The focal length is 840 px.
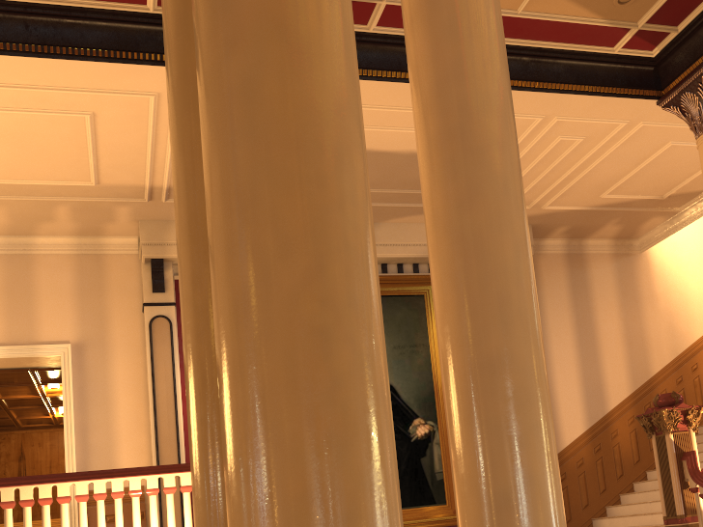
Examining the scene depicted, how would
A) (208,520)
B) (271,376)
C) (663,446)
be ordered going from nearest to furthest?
(271,376)
(208,520)
(663,446)

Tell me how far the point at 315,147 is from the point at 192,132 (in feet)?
3.29

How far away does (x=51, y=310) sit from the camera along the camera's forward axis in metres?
10.6

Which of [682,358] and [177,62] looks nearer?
[177,62]

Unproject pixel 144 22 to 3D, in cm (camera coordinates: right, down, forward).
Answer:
(-153, -173, 667)

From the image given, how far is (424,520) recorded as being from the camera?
10485 millimetres

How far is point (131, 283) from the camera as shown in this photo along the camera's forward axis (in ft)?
35.8

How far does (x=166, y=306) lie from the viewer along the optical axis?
1057cm

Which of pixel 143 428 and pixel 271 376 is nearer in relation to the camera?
pixel 271 376

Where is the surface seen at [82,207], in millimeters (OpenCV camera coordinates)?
(-3062, -605, 10049)

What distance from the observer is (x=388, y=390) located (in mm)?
1711

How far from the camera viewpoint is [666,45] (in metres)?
7.63

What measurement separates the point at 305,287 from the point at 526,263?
1317 millimetres

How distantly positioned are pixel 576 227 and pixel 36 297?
7342 mm

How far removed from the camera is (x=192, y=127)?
265cm

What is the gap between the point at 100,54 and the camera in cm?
661

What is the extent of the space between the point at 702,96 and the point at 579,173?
118 inches

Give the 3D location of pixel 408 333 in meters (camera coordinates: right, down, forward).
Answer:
(0.79, 0.94, 11.36)

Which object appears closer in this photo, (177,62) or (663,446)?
(177,62)

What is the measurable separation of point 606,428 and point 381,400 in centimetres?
1113

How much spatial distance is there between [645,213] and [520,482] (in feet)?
33.7

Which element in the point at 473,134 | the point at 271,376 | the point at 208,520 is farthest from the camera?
the point at 473,134

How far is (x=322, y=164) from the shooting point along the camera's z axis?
68.1 inches
